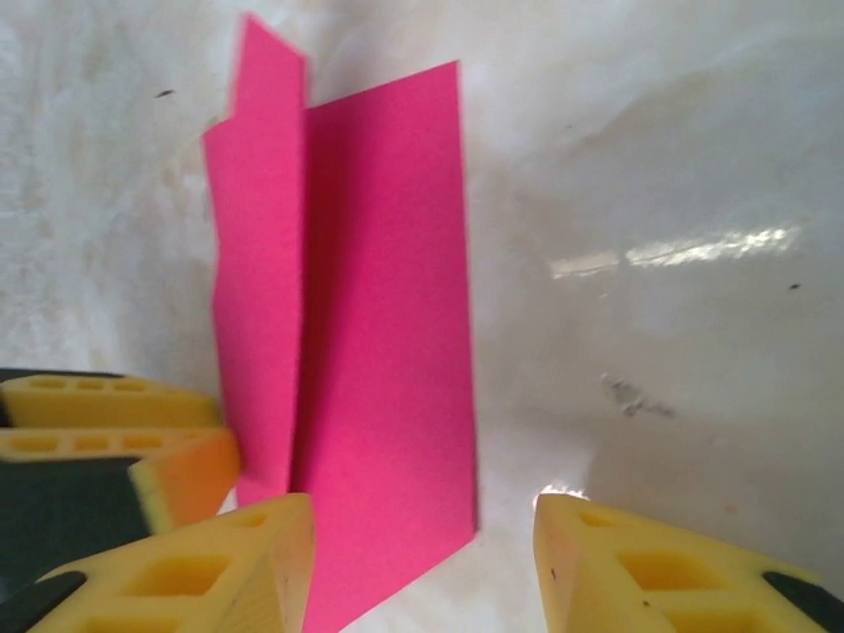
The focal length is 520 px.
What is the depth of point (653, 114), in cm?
8.0
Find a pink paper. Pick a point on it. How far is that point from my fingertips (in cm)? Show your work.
Where the fingertips would meet: pixel (425, 518), depth ≈ 9.3 cm
Pink paper: pixel (385, 435), depth ≈ 12.8 cm
Forward = object depth - fingertip depth = 12.8 - 9.3 = 3.5 cm
Right of the fingertips ≈ -1.0 cm
Down from the fingertips ≈ -0.7 cm
Total distance = √(forward² + right² + down²) = √(3.5² + (-1.0)² + (-0.7)²) = 3.7 cm
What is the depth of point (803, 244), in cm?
7.0
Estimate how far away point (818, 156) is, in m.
0.07
